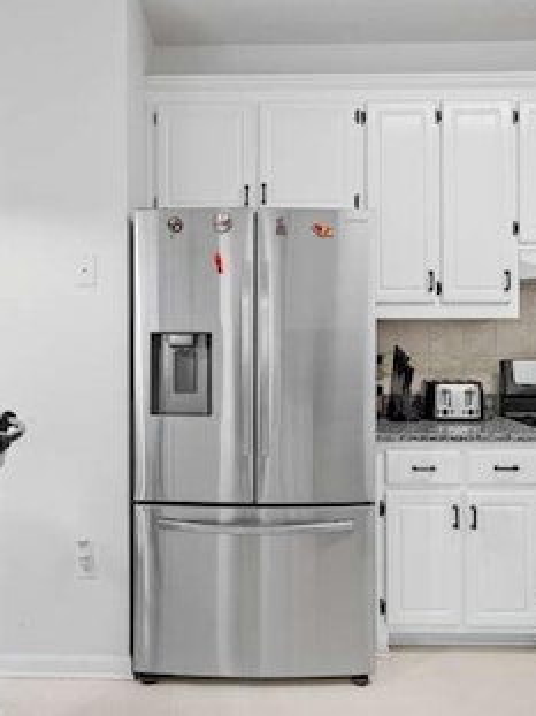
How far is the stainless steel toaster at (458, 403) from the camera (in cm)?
377.7
